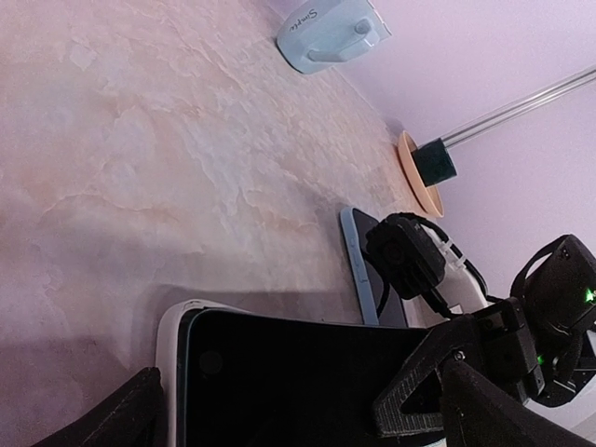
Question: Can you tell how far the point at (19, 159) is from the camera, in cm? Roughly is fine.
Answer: I'd estimate 9 cm.

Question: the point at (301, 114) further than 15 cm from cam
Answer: yes

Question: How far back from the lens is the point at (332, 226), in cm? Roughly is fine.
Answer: The point at (332, 226) sits about 27 cm away.

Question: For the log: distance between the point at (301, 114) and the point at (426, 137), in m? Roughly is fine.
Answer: Somewhere around 0.62 m.

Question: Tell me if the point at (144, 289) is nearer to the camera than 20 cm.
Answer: yes

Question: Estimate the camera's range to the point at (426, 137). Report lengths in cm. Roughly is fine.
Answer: Its depth is about 82 cm.

